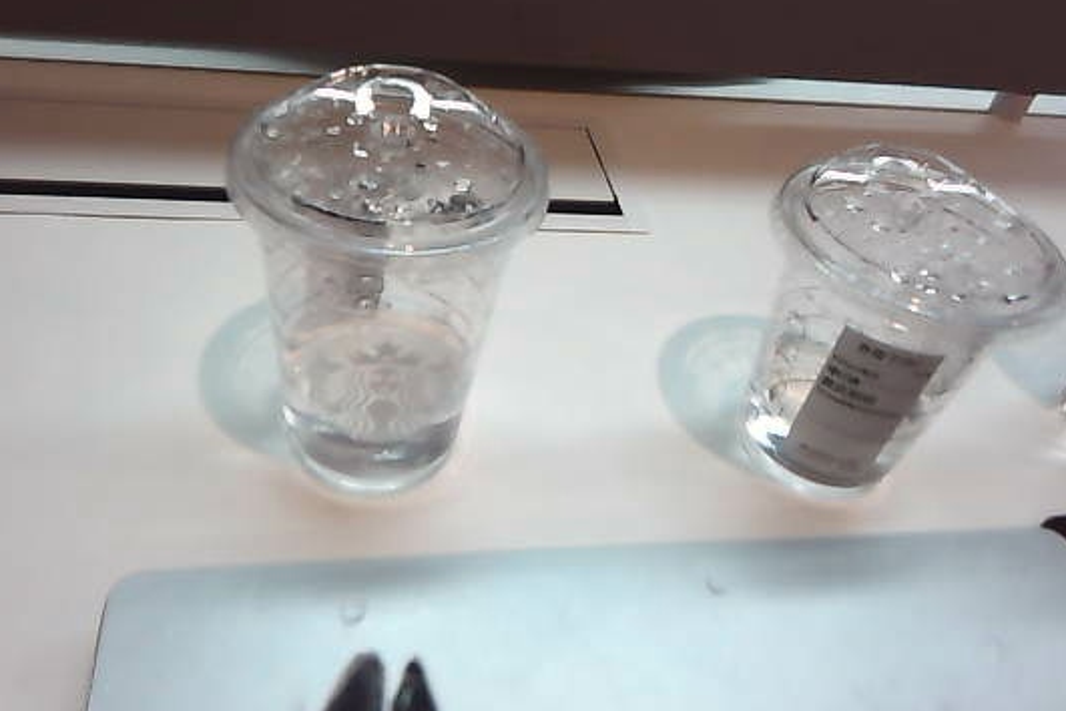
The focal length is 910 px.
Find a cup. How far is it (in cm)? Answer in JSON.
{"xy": [384, 274], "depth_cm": 25.4}
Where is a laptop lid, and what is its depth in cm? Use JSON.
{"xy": [623, 667], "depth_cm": 26.9}
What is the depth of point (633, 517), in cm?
33.8
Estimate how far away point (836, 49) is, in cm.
59.2
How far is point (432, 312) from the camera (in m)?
0.272
